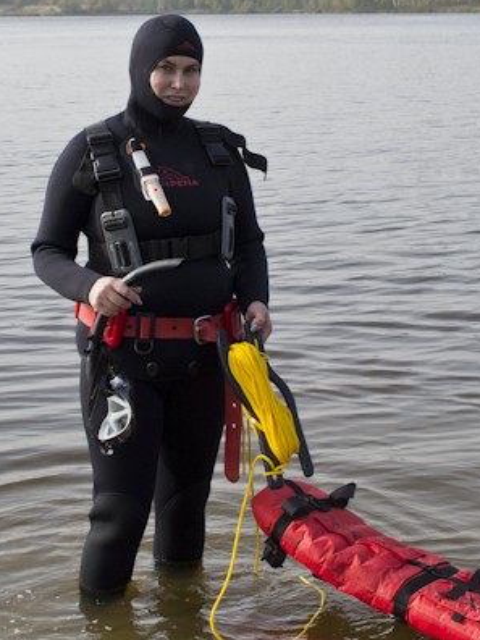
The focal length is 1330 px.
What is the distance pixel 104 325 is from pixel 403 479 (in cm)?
250

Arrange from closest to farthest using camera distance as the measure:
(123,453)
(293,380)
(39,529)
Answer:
(123,453)
(39,529)
(293,380)

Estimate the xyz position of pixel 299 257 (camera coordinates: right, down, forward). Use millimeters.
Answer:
(559, -582, 12409)

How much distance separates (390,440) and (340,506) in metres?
2.15

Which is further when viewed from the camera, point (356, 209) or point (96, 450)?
point (356, 209)

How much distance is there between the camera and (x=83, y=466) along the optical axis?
6957 millimetres

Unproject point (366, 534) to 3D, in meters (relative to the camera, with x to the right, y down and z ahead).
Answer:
(0.47, 0.79, 5.02)

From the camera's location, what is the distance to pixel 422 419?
25.0ft

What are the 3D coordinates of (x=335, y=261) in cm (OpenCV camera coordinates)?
(88, -54, 1223)

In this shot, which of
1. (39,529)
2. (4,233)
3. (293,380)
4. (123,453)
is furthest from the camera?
(4,233)

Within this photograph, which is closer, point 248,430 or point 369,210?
point 248,430

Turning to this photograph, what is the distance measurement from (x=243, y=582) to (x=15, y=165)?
14641 millimetres

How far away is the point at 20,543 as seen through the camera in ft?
19.7

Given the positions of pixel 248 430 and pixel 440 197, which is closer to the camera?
pixel 248 430

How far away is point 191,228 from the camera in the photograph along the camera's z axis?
4.74 m

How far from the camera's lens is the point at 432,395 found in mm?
8038

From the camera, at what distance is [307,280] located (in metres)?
11.3

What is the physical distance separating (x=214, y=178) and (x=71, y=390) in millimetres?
3729

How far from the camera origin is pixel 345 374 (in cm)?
855

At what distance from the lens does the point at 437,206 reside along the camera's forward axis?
15381 mm

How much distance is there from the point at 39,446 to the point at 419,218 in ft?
26.3

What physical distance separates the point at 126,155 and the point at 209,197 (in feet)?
1.11

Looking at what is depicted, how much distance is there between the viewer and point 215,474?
6.85m
